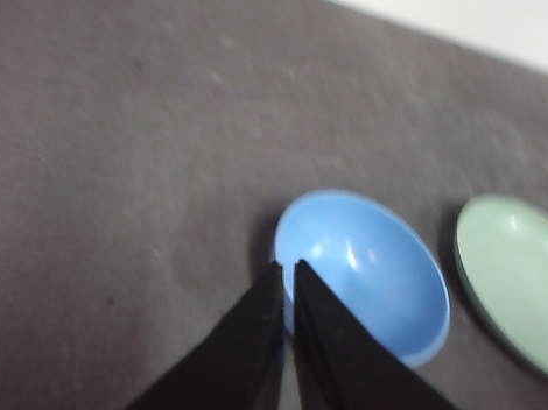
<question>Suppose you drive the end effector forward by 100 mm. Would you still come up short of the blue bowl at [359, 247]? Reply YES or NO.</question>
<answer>YES</answer>
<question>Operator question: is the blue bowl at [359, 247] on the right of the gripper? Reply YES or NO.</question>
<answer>YES</answer>
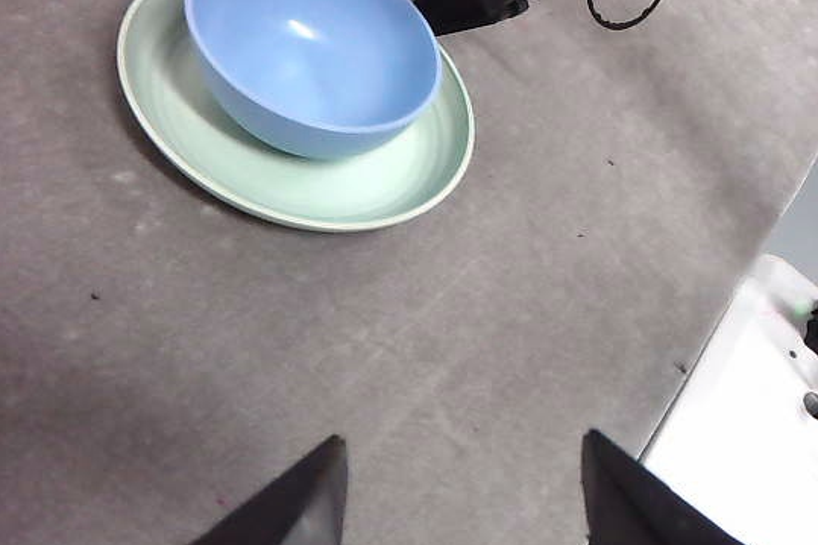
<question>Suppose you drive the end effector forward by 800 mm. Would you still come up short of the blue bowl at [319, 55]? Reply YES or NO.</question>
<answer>NO</answer>
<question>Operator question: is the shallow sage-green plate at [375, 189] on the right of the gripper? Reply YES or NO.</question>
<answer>NO</answer>
